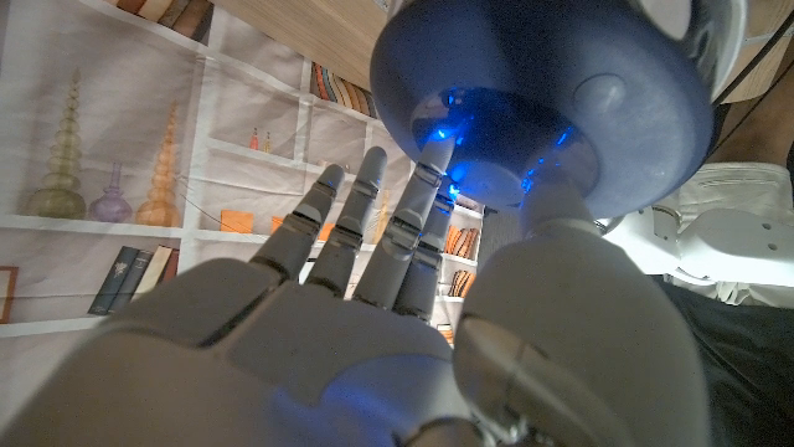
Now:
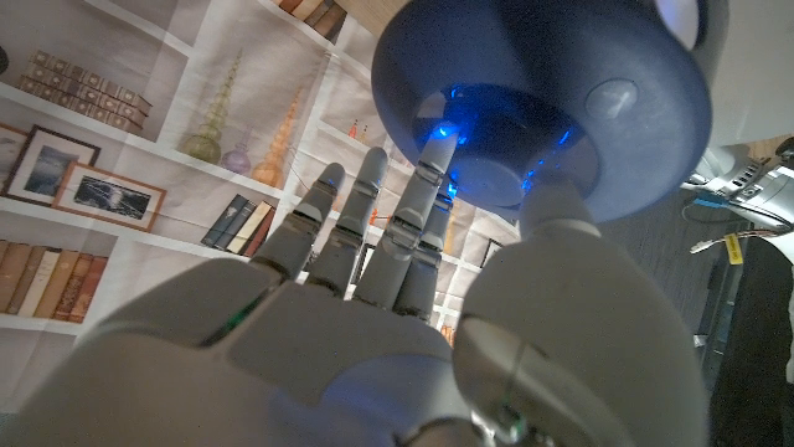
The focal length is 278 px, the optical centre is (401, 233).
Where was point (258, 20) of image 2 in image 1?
[91, 28]
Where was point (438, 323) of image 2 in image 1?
hidden
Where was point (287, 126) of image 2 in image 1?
[167, 153]
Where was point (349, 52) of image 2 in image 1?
[227, 52]
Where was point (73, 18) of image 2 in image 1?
out of view
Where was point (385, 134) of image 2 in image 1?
[293, 138]
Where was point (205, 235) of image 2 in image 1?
[92, 304]
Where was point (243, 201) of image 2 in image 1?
[133, 252]
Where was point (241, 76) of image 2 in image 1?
[87, 104]
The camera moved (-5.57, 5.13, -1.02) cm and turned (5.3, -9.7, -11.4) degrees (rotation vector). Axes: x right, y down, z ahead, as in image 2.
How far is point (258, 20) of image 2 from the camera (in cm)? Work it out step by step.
In image 1: (91, 28)
Lens distortion: small, but non-square pixels can throw off triangulation
Estimated depth: about 52.4 cm
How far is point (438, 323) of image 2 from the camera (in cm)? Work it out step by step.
In image 1: hidden, so can't triangulate
Estimated depth: about 80.1 cm
